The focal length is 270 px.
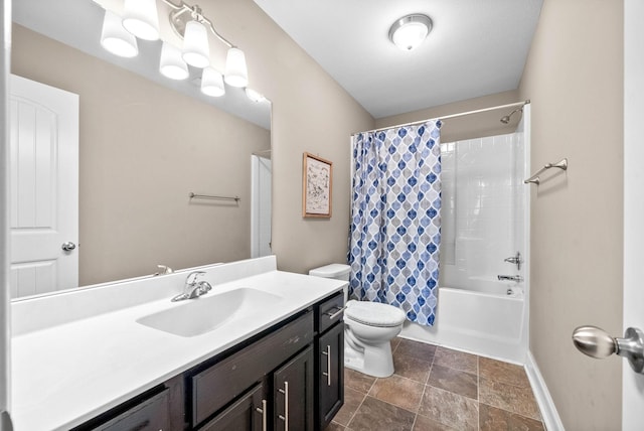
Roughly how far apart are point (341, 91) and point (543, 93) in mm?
1588

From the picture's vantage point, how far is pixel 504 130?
2668 millimetres

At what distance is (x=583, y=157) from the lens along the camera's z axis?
1052 mm

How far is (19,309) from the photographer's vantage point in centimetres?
78

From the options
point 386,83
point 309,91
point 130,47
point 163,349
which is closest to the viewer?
point 163,349

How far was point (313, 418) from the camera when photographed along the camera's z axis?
1.17 m

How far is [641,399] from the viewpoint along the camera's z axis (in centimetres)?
41

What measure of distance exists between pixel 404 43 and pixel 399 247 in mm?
1595

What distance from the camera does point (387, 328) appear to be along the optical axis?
1735 mm

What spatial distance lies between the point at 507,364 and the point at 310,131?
7.70 feet

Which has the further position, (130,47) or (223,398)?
(130,47)

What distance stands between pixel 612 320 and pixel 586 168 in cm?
55

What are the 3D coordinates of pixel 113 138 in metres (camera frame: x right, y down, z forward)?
(-0.78, -0.29, 0.99)

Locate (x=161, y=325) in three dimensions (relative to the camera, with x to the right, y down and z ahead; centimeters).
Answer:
(-59, 41, 98)

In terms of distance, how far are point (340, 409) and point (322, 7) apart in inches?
94.8

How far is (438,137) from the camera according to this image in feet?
7.49

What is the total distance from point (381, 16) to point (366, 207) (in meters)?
1.49

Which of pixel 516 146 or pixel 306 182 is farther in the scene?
pixel 516 146

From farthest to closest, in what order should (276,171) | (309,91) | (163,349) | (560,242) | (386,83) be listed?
(386,83)
(309,91)
(276,171)
(560,242)
(163,349)

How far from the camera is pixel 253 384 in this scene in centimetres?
86

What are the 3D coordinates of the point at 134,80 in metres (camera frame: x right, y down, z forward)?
(-0.75, -0.54, 1.06)

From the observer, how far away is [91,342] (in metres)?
0.73

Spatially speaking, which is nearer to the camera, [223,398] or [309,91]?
[223,398]
